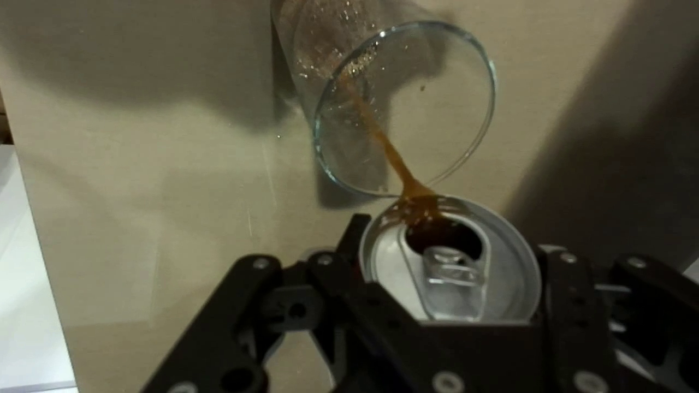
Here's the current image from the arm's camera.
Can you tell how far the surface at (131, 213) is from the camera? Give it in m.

0.324 metres from the camera.

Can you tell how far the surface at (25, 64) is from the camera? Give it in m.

0.239 metres from the camera.

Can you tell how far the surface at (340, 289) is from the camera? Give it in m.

0.109 metres from the camera.

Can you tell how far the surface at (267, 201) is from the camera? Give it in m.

0.356 metres from the camera.

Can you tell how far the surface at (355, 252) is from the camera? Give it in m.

0.135 metres from the camera.

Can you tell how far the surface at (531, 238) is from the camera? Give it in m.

0.513 metres from the camera.

